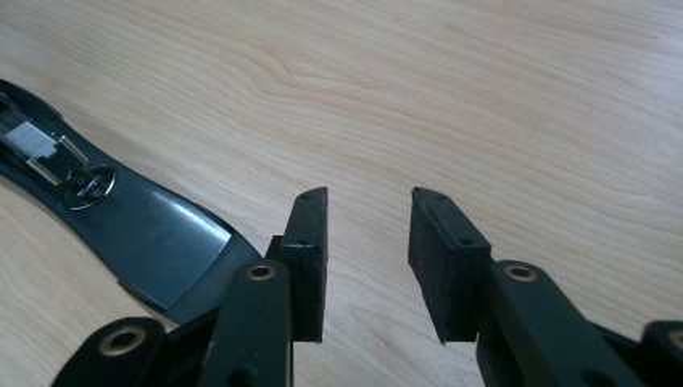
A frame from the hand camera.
(1) At what distance from the camera does the stapler at (137,221) appear?
1. 169 mm 2. 359 mm 3. 761 mm
Solution: 1
(2) depth from camera for the spot at pixel (23,345)
1. 154 mm 2. 334 mm 3. 71 mm
Solution: 1
(3) whats closer to the camera the spot at pixel (649,34) or the spot at pixel (91,287)
1. the spot at pixel (91,287) 2. the spot at pixel (649,34)
Solution: 1
(4) Taking 100 mm as the threshold, is the spot at pixel (23,29) beyond it from the camera?
1. No 2. Yes
Solution: 2
